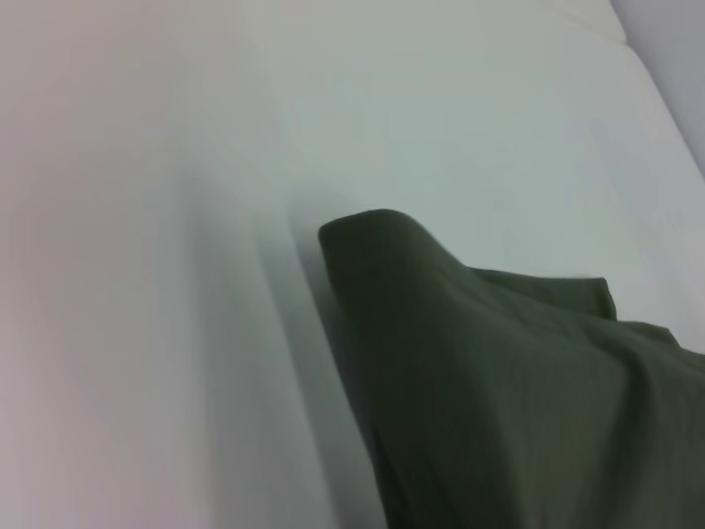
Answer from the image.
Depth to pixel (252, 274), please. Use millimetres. ~207mm
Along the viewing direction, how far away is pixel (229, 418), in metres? ~0.180m
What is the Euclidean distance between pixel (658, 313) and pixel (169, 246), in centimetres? ~33.5cm
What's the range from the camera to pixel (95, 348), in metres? ~0.163m
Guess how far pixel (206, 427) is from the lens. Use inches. ~6.9in
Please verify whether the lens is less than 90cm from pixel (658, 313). yes
